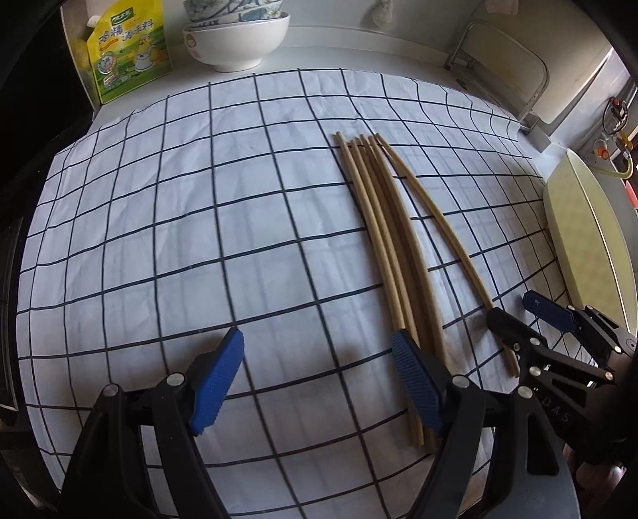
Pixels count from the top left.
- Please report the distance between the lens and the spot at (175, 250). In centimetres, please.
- about 13.5 cm
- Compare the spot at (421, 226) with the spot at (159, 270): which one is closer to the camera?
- the spot at (159, 270)
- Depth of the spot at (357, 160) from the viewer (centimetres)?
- about 17.6 cm
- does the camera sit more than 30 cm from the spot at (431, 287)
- no
